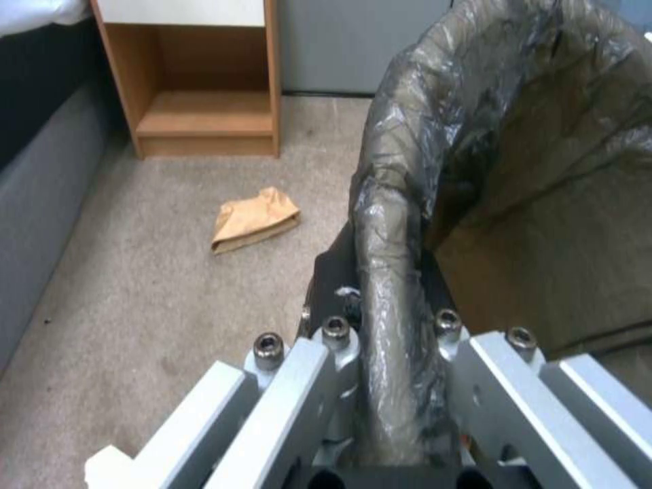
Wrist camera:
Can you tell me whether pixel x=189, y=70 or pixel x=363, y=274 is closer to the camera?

pixel x=363, y=274

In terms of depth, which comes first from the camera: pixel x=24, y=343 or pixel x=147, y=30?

pixel x=24, y=343

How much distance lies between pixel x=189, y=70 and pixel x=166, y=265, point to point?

about 0.61 m

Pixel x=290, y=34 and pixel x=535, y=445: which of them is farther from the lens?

pixel x=290, y=34

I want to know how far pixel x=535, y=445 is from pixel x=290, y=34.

about 1.13 m

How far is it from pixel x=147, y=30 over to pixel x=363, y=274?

about 1.09 m

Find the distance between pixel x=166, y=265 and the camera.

about 0.70 m

